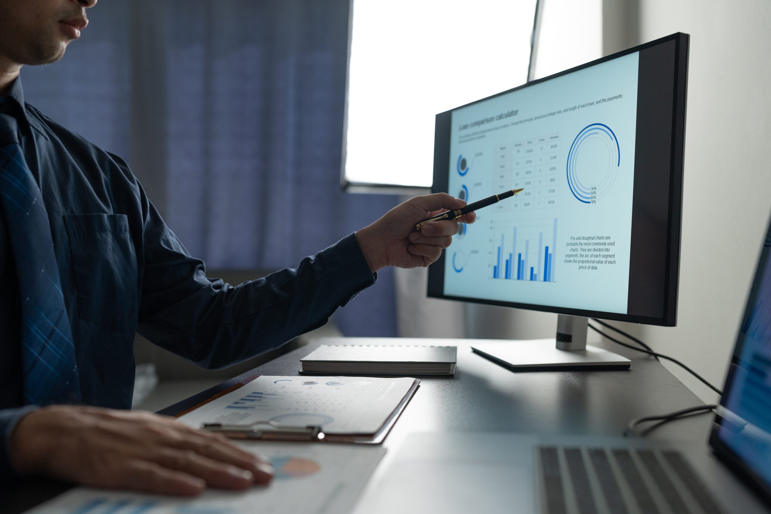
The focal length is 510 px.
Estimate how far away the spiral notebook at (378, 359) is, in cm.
73.7
